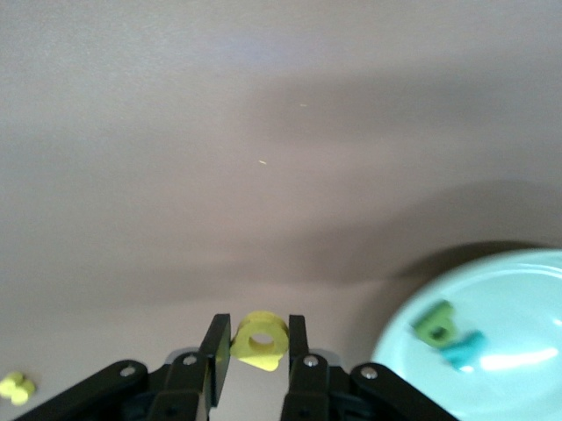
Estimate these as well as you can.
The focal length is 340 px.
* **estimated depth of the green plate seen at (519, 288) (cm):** 22.4
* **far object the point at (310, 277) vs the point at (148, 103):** point at (310, 277)
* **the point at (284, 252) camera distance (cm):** 22.5
